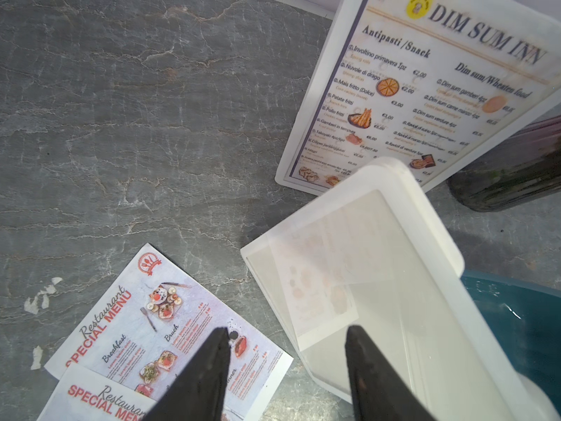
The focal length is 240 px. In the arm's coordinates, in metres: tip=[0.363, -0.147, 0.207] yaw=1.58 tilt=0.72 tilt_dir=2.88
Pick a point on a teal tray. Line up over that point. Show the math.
Teal tray: pixel (536, 319)
Going straight down, the gripper lands at: (245, 290)
Gap right in the image ≈ 0.392 m
Gap up in the image ≈ -0.044 m
Image right, in the arm's axes = (cos(yaw), sin(yaw)) = (cos(1.58), sin(1.58)) = (-0.009, 1.000)
Image up, in the arm's axes = (-sin(yaw), cos(yaw)) = (-1.000, -0.009)
Move = gap right * image right + gap up * image up = 0.392 * (-0.009, 1.000) + (-0.044) * (-1.000, -0.009) = (0.040, 0.392) m
Goal = tip + move = (0.363, -0.147) + (0.040, 0.392) = (0.403, 0.245) m
Distance to move = sqrt(0.040^2 + 0.392^2) = 0.394 m
Lined up before moving (within 0.02 m)? 0.394 >= 0.02, so no
